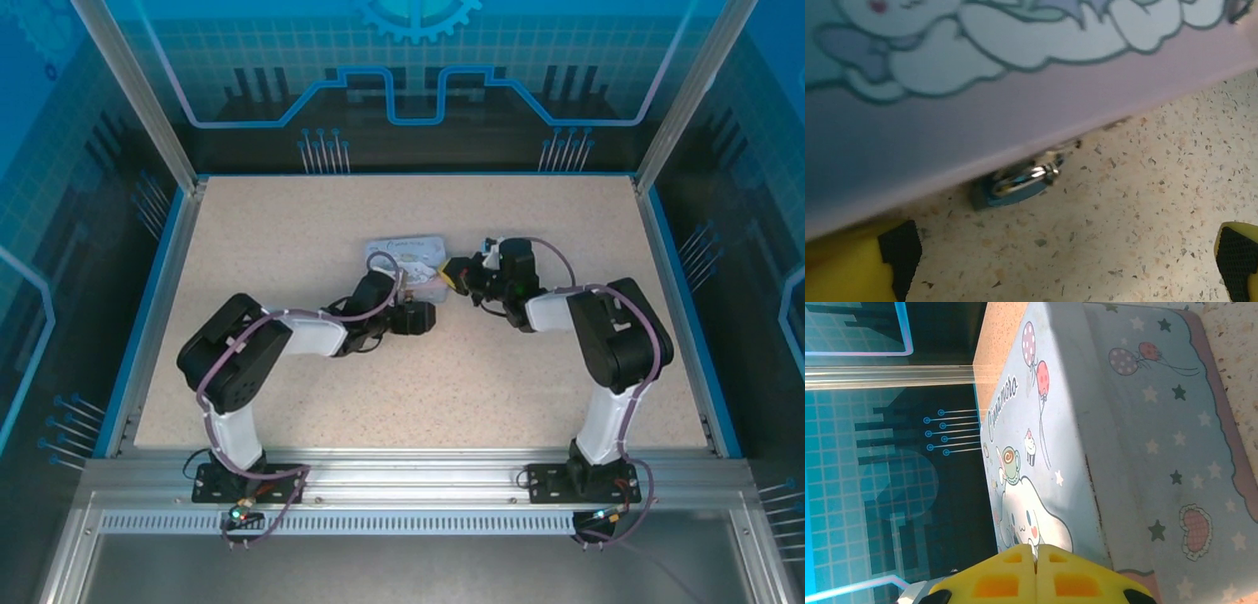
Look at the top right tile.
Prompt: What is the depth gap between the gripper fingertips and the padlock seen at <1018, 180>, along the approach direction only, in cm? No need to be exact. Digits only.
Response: 1

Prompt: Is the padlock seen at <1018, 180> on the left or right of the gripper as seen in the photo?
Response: left

